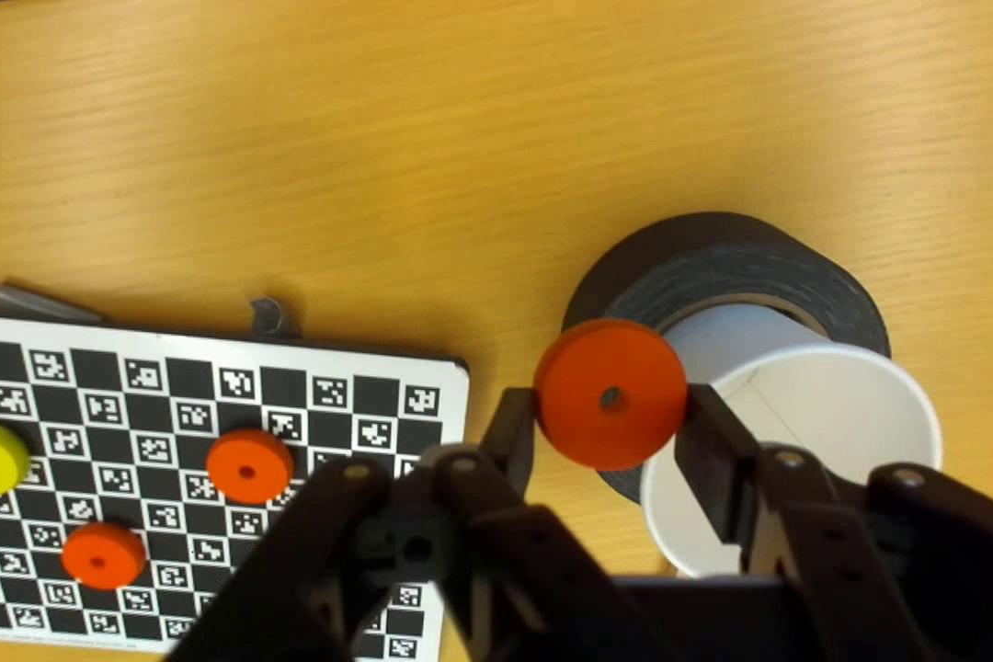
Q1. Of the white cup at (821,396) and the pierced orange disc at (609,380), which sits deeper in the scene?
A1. The white cup

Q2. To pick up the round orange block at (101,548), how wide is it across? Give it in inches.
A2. Around 1.4 in

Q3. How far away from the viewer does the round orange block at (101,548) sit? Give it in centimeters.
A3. Around 32.2 cm

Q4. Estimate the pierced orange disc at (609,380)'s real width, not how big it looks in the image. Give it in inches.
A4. Around 1.4 in

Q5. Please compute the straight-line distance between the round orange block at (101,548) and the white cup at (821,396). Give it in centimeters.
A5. Around 32.5 cm

